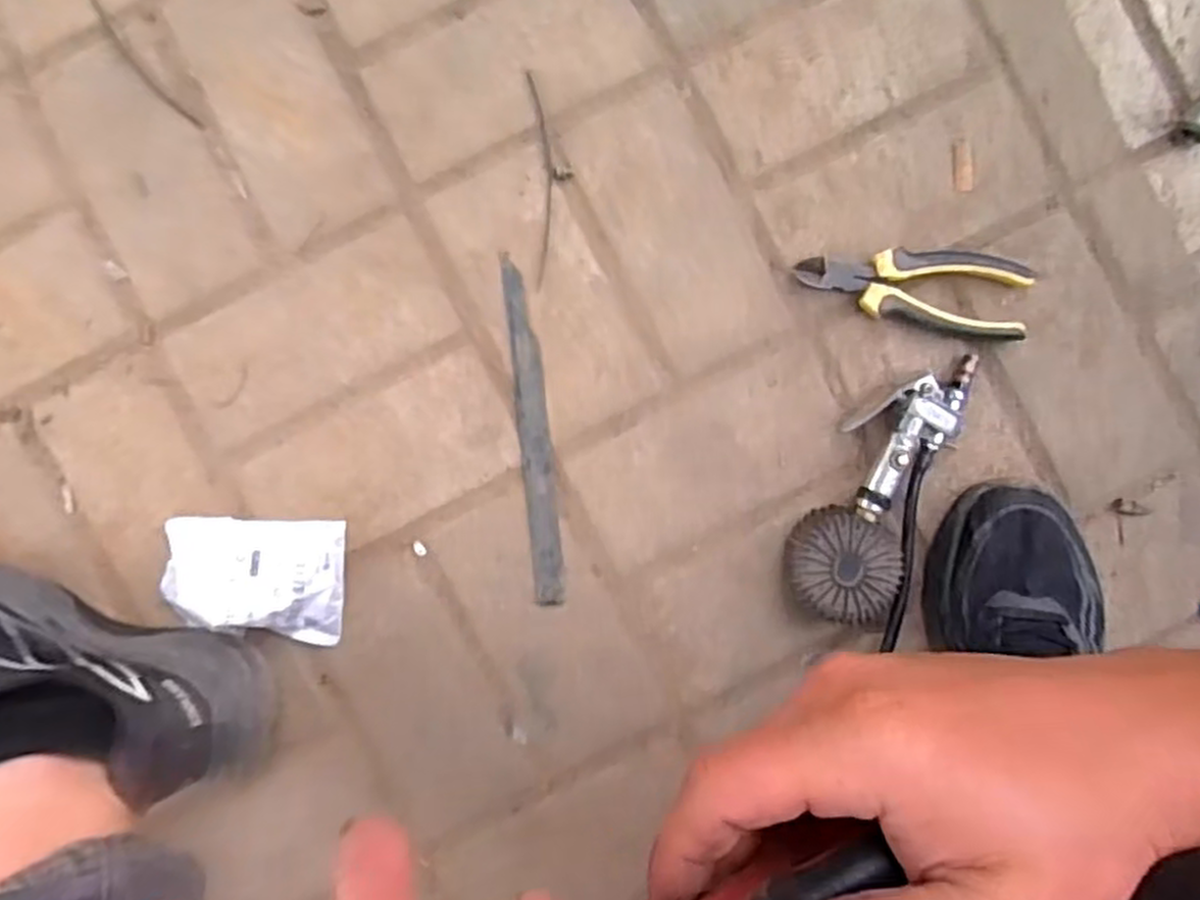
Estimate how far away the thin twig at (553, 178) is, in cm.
54.1
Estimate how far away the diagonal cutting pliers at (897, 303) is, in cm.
53.1
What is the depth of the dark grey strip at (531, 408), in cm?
53.9
